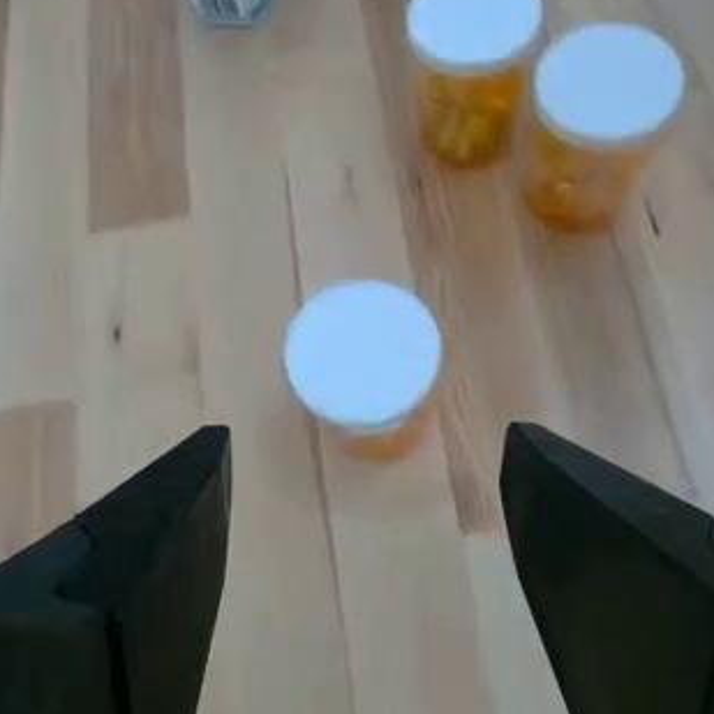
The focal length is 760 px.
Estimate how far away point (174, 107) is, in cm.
34.8
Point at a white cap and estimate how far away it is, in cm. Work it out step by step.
Location: (477, 10)
Opposite edges: (407, 19), (541, 19)
Size in pixels = 541 - 407 = 134 px
Physical size ≈ 4.5 cm
Depth = focal length × physical size / size in pixels = 760 × 4.5 / 134 = 25.5 cm
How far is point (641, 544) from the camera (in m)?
0.070
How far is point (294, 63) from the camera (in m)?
0.345
